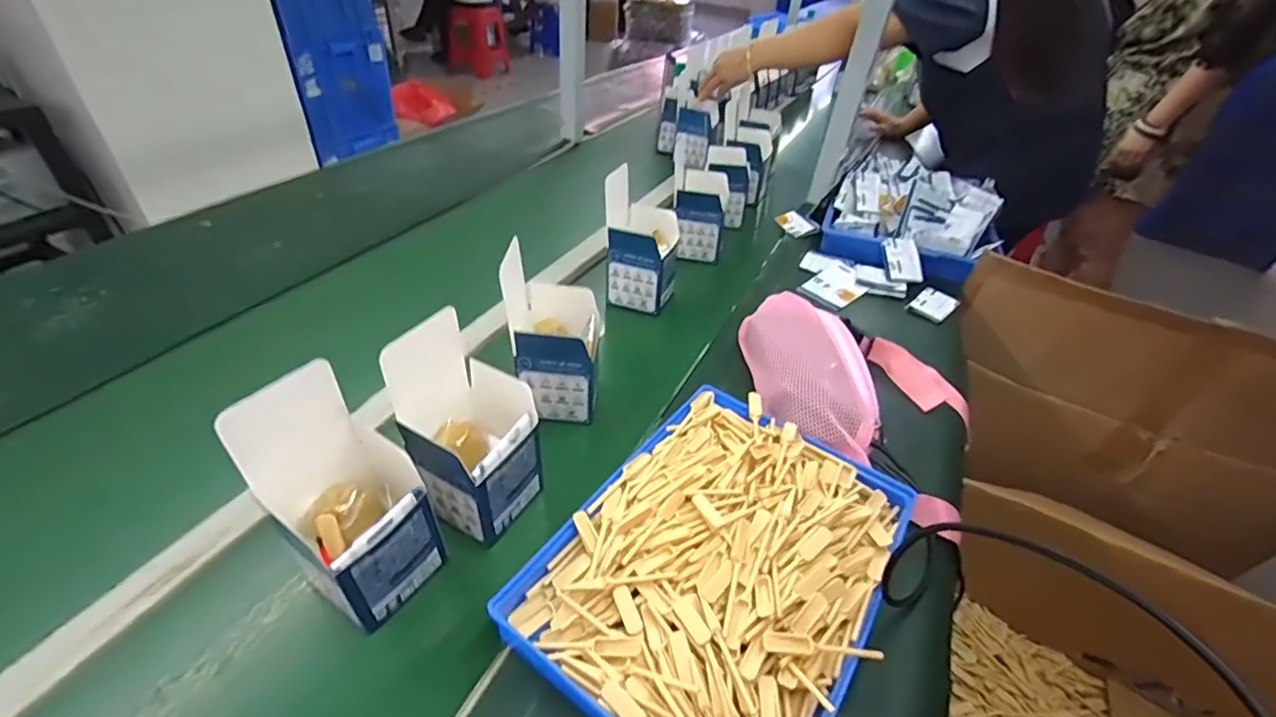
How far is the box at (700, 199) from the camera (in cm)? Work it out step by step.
Endpoints: (684, 138), (685, 260)
Physical size ~ 20.1 cm
Size in the image = sqrt((685 - 684)**2 + (260 - 138)**2) = 122 px
Focal length ~ 550 px
Distance = focal length * physical size / size in the image = 550 * 20.1 / 122 = 90.6 cm
